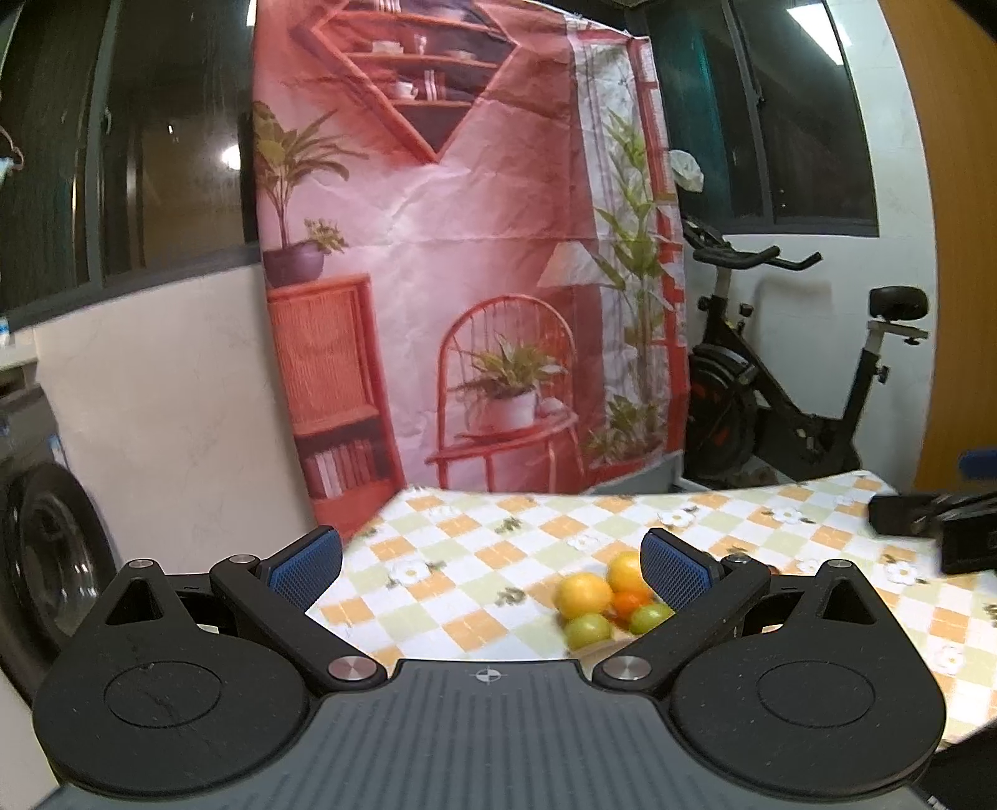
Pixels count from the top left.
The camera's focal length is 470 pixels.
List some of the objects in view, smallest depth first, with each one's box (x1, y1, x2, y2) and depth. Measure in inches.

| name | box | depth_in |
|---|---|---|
| green round fruit | [629, 603, 674, 636] | 16.0 |
| green round fruit | [564, 613, 612, 650] | 16.1 |
| yellow round fruit | [553, 573, 613, 620] | 17.8 |
| orange fruit | [613, 591, 651, 621] | 17.9 |
| yellow round fruit | [607, 551, 651, 594] | 18.8 |
| pink printed tapestry | [254, 0, 689, 536] | 39.4 |
| black exercise bike | [683, 217, 929, 482] | 56.4 |
| white plastic bag | [670, 150, 704, 193] | 64.2 |

